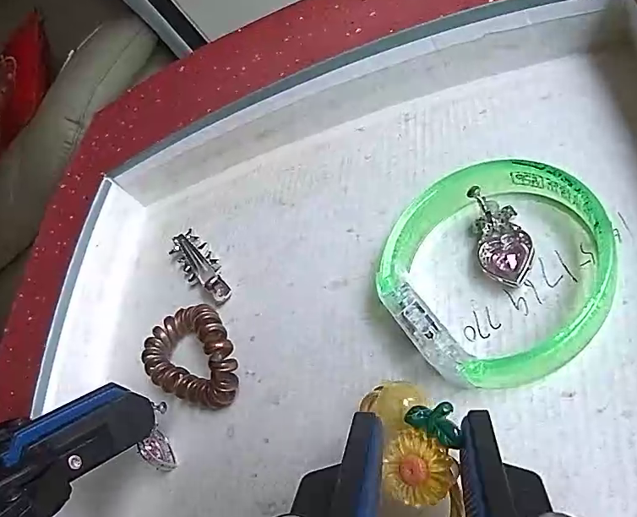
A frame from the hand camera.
Seen from the camera, pixel column 190, row 478 lies at a depth of 0.190 m.
Pixel column 70, row 385 and pixel column 445, row 217 are 0.203 m apart.
The nearer to the camera, of pixel column 70, row 385 and pixel column 146, row 421, is pixel column 146, row 421.
Between pixel column 298, row 180 and pixel column 144, row 24, the greater distance from the camera belongs to pixel column 144, row 24.
The camera is separated from pixel column 445, row 217 by 0.177 m.
Along the camera's viewing axis, pixel column 443, row 21 is 0.194 m out.
Measured in 3D, the distance from pixel column 443, row 21 to pixel column 144, row 24 is 1.023 m.
From pixel column 298, row 180 to pixel column 190, row 478 it is 0.139 m.
